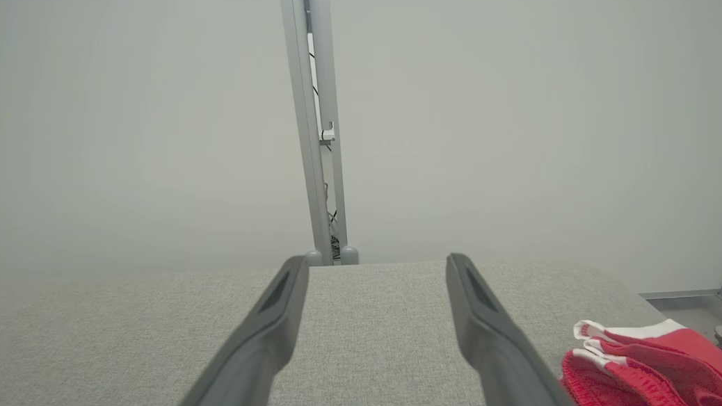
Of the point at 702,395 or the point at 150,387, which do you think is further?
the point at 150,387

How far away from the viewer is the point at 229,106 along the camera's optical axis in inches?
24.85

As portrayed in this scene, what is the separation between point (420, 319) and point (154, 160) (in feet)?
1.929

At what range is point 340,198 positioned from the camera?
70.5 centimetres

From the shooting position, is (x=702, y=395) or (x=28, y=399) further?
(x=28, y=399)

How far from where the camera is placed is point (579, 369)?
0.210 metres

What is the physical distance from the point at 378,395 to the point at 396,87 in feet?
1.712

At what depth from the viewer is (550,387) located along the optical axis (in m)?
0.058

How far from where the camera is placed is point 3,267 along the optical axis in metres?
0.723

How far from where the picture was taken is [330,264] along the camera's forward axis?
0.757 metres

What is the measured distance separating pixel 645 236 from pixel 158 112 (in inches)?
39.97

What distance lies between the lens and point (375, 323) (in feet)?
1.039

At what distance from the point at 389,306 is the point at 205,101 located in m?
0.501

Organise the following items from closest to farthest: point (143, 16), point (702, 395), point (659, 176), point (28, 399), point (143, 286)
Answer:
point (702, 395) → point (28, 399) → point (143, 286) → point (143, 16) → point (659, 176)

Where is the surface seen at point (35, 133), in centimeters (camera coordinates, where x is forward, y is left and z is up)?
(63.4, 58.8, 12.5)

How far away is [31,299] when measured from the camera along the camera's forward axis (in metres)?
0.398

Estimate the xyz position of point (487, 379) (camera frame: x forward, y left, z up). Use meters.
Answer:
(0.070, -0.027, -0.038)

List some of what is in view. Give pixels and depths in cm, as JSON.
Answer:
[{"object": "garment", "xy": [658, 388], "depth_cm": 17.2}]
